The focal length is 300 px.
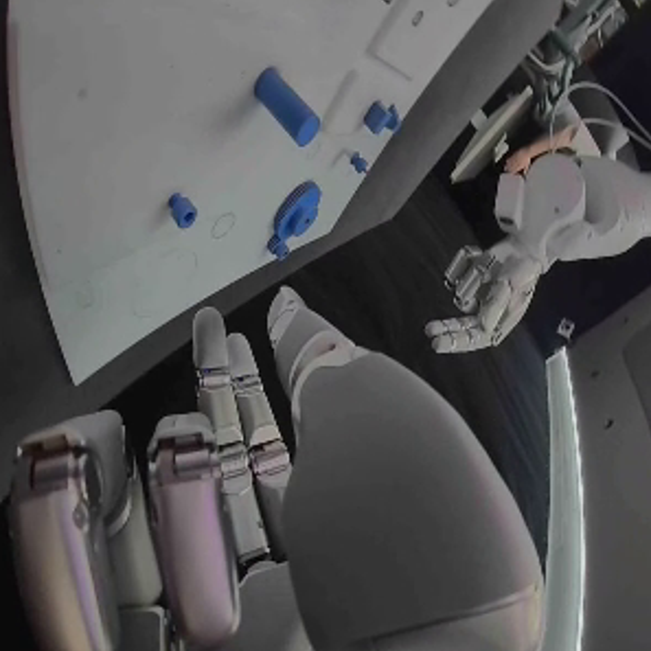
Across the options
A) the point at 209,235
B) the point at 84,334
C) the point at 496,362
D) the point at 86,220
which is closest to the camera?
the point at 86,220

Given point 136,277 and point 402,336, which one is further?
point 402,336

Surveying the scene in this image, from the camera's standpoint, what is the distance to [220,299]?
329 millimetres

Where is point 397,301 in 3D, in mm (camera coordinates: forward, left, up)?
(1255, -312, 88)

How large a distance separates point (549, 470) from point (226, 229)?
225.4 centimetres

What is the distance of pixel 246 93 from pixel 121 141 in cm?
7.0

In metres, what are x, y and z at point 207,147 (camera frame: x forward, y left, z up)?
(0.149, 0.065, 0.081)

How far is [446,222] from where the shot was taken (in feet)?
7.097

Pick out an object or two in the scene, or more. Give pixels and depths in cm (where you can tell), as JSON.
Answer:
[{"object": "board", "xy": [158, 60]}, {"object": "gear", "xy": [297, 209], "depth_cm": 29.4}]

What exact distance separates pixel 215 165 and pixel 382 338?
962mm

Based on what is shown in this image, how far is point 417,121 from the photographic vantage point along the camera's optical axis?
41.1 centimetres

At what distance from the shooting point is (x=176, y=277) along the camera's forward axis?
0.730ft

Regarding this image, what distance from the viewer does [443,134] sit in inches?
22.20

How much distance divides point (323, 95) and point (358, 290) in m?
0.932

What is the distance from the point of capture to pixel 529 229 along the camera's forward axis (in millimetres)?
290

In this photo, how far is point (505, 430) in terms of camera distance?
53.41 inches

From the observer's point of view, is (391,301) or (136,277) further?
(391,301)

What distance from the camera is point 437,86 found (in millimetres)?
351
